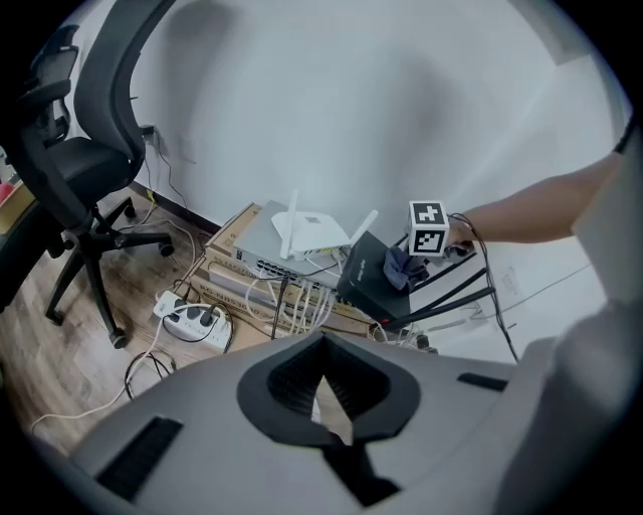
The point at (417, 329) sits 627 mm from the camera.
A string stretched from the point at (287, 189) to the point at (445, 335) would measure 1085 mm.
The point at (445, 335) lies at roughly 678 mm from the camera.
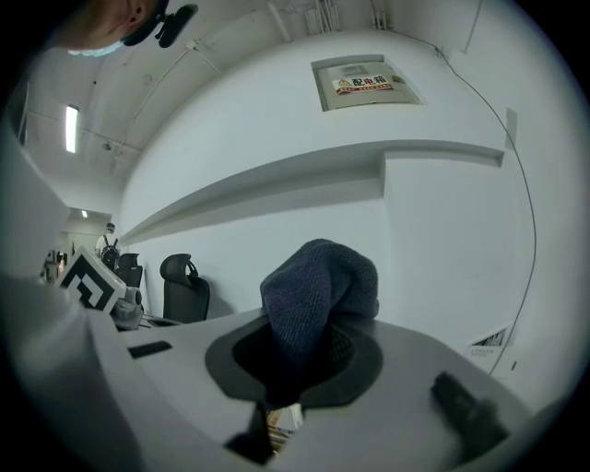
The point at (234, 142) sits 584 mm from the camera.
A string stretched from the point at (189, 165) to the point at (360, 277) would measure 1078 mm.
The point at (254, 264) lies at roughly 683 mm from the camera.
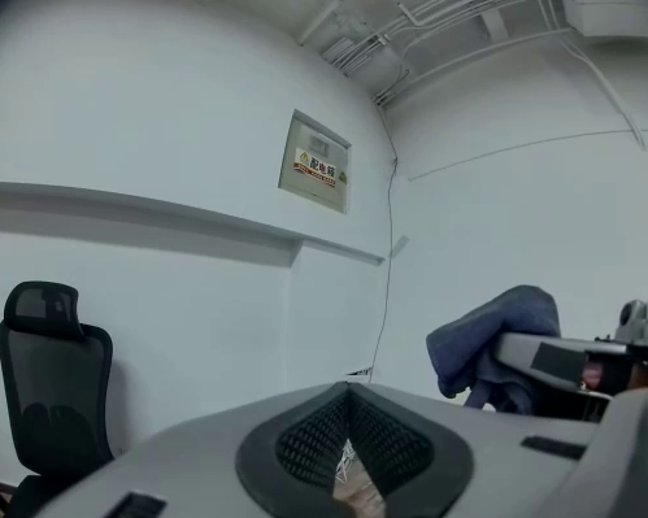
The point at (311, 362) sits 1006 mm from the camera.
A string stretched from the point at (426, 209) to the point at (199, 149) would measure 1388 mm.
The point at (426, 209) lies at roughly 1304 mm from the camera.
